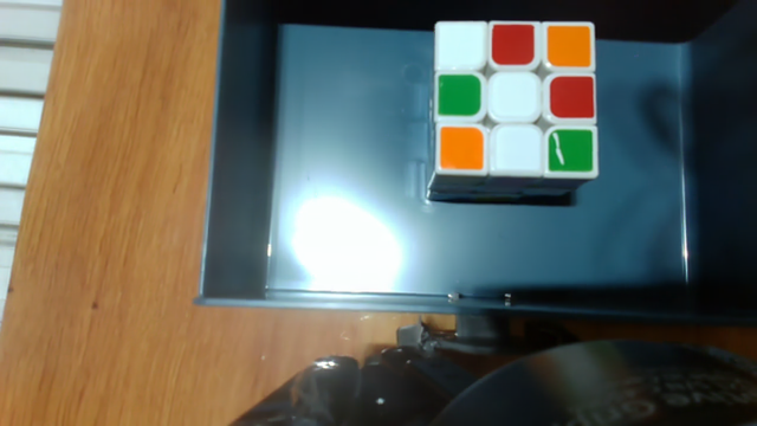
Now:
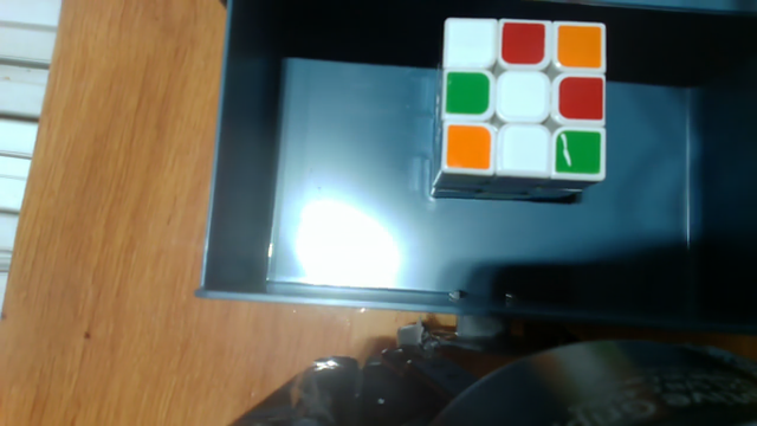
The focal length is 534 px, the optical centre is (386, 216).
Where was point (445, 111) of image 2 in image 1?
moved
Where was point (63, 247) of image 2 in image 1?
[70, 219]
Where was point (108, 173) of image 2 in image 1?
[113, 144]
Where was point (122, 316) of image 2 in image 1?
[130, 284]
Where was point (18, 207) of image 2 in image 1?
[24, 181]
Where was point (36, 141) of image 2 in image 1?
[41, 116]
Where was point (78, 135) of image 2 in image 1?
[83, 108]
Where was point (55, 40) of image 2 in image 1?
[59, 19]
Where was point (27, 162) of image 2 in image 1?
[33, 138]
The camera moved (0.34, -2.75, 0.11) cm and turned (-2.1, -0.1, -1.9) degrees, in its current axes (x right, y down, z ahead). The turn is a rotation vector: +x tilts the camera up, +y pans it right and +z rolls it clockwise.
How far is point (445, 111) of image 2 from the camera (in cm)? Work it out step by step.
Same point in image 1: it moved, so can't triangulate
Depth by eye ≈ 19.5 cm
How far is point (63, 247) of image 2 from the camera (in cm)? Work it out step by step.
Same point in image 1: (70, 219)
Lens distortion: small
With the camera's turn undone = (70, 219) rotated by (2.1, 0.1, 1.9) degrees = (71, 189)
Parallax in y = 189 − 247 = -58 px
Pixels from centre = 189 − 216 = -27 px
Depth = (focal length × move down − pixels from centre × move ahead) / parallax = (534 × (-2.75) − (-27) × 0.11) / (-58) = (-1468.5 − (-2.97)) / (-58) = -1465.53 / (-58) = 25.3 cm
